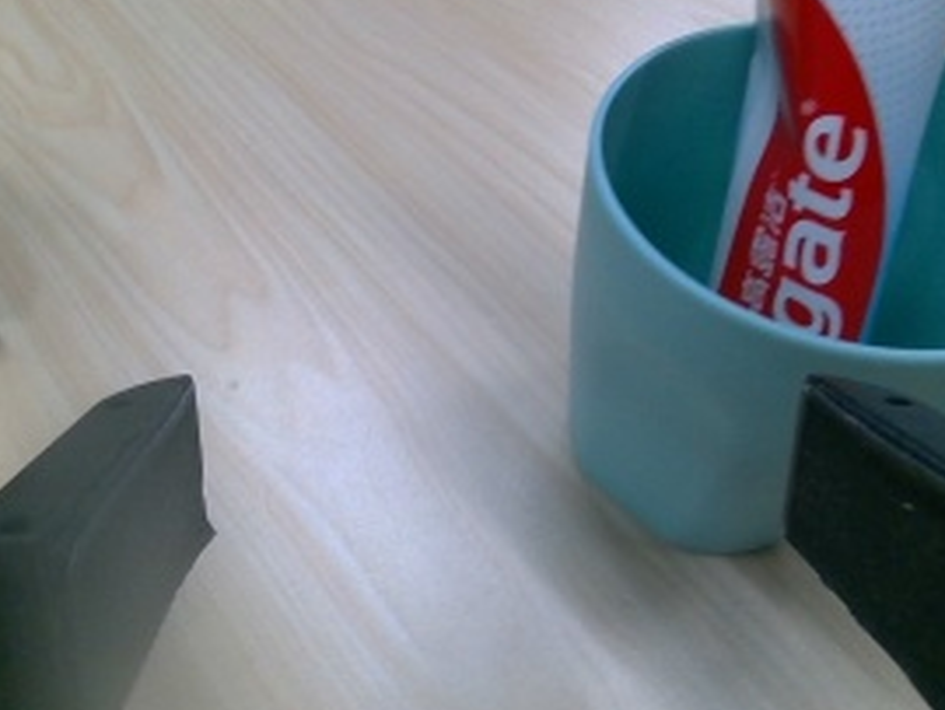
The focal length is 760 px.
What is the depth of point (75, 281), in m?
0.26
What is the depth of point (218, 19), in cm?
35.2
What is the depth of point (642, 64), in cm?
14.8
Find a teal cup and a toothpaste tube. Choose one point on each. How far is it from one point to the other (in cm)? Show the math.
Teal cup: pixel (691, 368), depth ≈ 13.3 cm
Toothpaste tube: pixel (855, 5), depth ≈ 11.8 cm
Offset in the image plane ≈ 6.0 cm
Depth offset = 13.3 - 11.8 = 1.5 cm
Total distance = √(offset in the image plane² + depth offset²) = √(6.0² + 1.5²) = 6.2 cm
